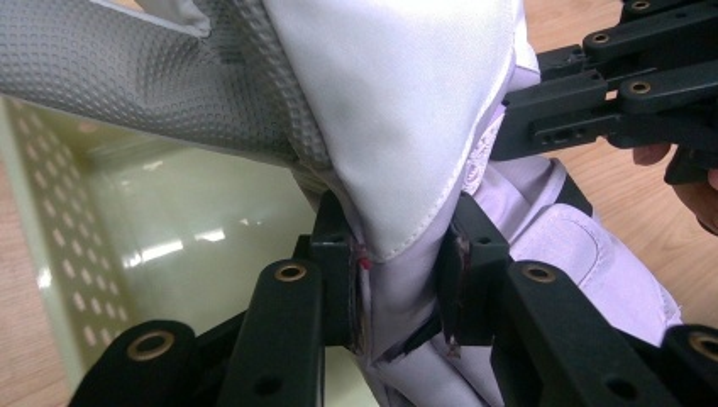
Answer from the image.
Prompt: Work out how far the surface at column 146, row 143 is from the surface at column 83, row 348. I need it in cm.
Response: 15.1 cm

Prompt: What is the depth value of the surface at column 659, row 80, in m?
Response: 0.109 m

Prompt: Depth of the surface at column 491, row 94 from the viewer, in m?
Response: 0.078 m

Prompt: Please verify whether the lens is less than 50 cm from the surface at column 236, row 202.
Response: yep

